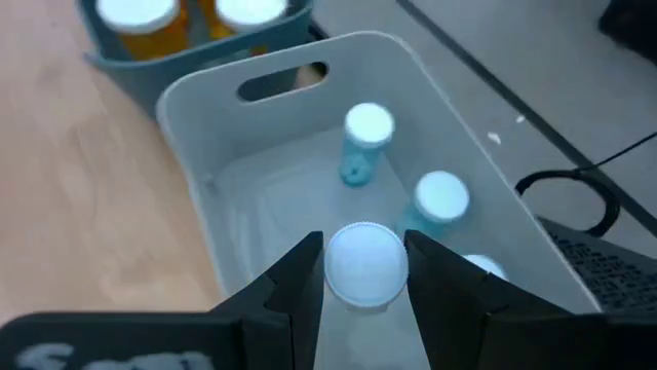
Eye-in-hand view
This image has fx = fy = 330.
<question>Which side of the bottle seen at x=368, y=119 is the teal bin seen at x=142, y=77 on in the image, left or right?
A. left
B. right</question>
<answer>A</answer>
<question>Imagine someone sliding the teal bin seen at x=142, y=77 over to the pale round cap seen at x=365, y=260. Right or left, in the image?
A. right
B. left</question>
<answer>A</answer>
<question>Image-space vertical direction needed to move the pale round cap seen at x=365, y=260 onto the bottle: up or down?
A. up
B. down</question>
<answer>A</answer>
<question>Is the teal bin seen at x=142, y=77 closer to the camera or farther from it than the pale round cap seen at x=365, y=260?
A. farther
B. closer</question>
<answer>A</answer>
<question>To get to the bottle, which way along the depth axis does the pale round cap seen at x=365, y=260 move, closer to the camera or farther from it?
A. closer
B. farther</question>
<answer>B</answer>
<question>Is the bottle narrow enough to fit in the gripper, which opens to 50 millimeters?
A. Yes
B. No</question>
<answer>A</answer>
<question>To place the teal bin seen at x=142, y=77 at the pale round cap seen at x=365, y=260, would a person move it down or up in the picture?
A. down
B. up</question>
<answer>A</answer>
